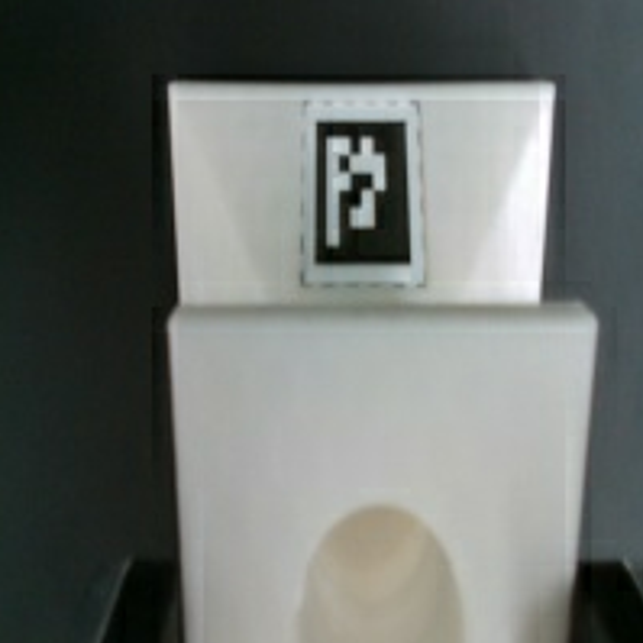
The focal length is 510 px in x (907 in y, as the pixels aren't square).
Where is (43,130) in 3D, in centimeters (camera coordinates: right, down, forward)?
(-6.7, -2.6, 12.6)

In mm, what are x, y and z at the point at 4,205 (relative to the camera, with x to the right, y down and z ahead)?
(-78, -16, 128)

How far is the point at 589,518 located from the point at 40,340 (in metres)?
0.15

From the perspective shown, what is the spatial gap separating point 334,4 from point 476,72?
0.04 metres

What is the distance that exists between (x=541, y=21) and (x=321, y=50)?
2.07 inches

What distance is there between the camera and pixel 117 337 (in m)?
0.13

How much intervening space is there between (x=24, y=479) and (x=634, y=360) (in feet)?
0.54

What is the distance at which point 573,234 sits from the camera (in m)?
0.13

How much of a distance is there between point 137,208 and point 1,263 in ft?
0.12

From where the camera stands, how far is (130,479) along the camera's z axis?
140mm

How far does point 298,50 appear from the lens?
122mm

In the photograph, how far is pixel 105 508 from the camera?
0.462 ft

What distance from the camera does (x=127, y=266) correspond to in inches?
5.14

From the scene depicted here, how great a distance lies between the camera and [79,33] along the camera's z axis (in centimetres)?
12.2

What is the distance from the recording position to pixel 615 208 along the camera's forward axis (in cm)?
12.8

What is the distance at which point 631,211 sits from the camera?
0.13 meters

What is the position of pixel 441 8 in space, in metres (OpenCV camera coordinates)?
(0.028, -0.042, 0.121)
